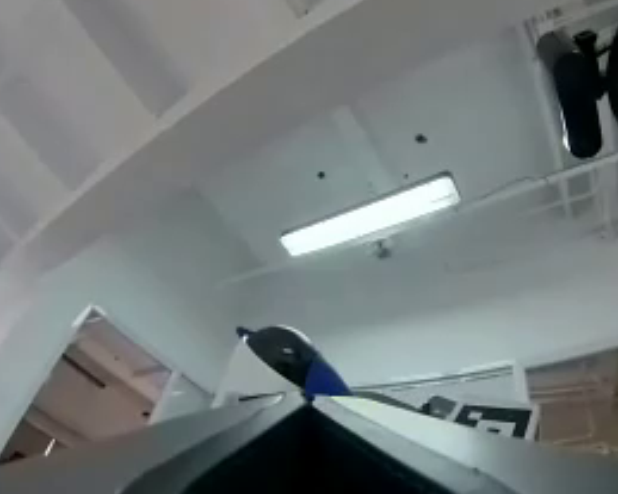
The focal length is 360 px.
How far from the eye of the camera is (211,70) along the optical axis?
2.456m

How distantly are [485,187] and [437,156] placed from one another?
484mm

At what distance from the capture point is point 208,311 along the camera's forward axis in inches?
136.14

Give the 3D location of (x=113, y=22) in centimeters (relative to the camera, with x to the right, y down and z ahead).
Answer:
(-150.2, -170.5, 226.0)

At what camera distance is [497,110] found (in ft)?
7.250

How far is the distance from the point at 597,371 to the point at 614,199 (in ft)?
4.297

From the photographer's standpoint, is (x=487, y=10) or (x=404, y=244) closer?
(x=487, y=10)

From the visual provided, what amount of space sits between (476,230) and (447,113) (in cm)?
108.8

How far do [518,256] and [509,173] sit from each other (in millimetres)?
643

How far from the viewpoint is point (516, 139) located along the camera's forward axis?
232.2cm

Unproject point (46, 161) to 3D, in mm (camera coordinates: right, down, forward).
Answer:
(-2791, -886, 3259)

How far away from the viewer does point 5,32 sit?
2.285 meters

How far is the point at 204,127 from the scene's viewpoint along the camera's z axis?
104.4cm

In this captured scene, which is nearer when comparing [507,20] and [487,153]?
[507,20]

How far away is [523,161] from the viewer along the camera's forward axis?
7.937ft

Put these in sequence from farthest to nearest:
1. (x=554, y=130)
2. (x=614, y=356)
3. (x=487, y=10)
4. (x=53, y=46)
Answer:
1. (x=53, y=46)
2. (x=554, y=130)
3. (x=614, y=356)
4. (x=487, y=10)

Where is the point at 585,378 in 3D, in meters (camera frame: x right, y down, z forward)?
(1.696, 0.828, 1.847)

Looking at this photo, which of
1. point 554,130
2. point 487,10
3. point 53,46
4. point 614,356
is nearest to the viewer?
point 487,10

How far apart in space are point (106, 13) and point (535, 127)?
3.289 metres

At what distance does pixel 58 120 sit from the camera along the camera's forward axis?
2898 mm

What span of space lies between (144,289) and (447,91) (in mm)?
2845

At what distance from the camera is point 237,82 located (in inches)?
36.20

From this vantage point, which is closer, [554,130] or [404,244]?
[554,130]
